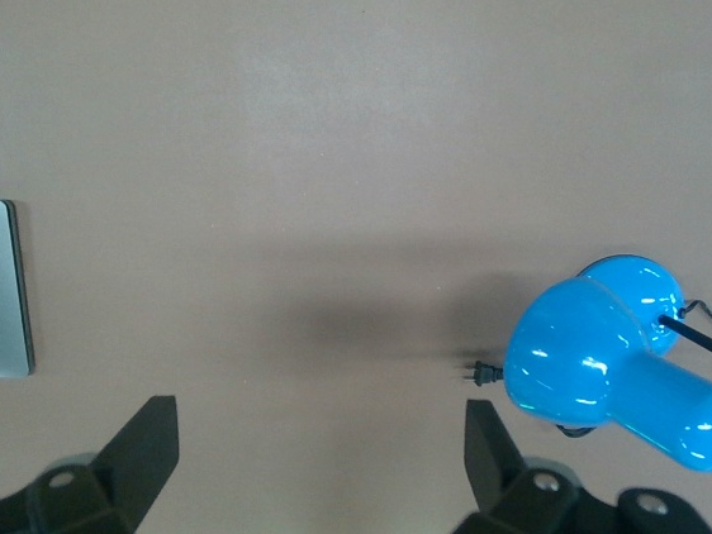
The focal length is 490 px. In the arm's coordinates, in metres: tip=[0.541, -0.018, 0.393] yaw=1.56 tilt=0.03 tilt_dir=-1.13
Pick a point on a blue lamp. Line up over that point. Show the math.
Blue lamp: at (585, 363)
Where the gripper would land: (354, 240)
Gap right in the picture ≈ 0.162 m
Gap up in the picture ≈ -0.052 m
Picture right, in the arm's axes = (cos(yaw), sin(yaw)) = (cos(1.56), sin(1.56)) = (0.011, 1.000)
Picture up, in the arm's axes = (-sin(yaw), cos(yaw)) = (-1.000, 0.011)
Move = gap right × picture right + gap up × picture up = 0.162 × (0.011, 1.000) + (-0.052) × (-1.000, 0.011) = (0.054, 0.161) m
Target = tip + move = (0.541, -0.018) + (0.054, 0.161) = (0.595, 0.143) m
Length of the move = √(0.054² + 0.161²) = 0.170 m
Lined up before the move (within 0.02 m)? 0.170 ≥ 0.02, so no
